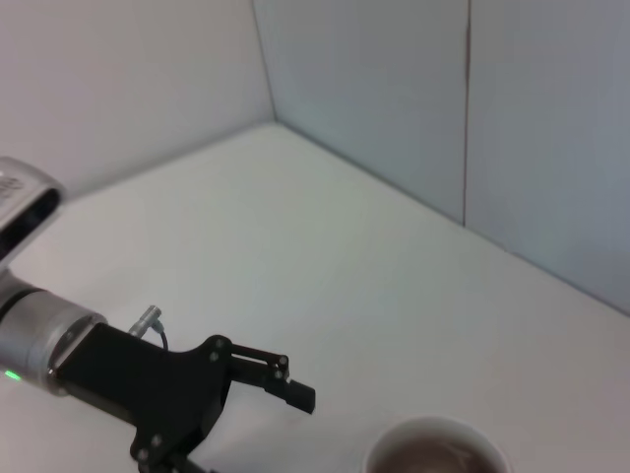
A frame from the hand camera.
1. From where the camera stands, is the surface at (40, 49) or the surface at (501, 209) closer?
surface at (501, 209)
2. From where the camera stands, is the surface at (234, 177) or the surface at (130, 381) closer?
surface at (130, 381)
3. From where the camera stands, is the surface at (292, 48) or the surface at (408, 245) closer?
surface at (408, 245)
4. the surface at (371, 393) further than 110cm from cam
No.
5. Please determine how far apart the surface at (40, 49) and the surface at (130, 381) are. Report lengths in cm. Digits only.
51.6
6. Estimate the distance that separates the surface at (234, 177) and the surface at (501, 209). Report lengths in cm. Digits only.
37.1
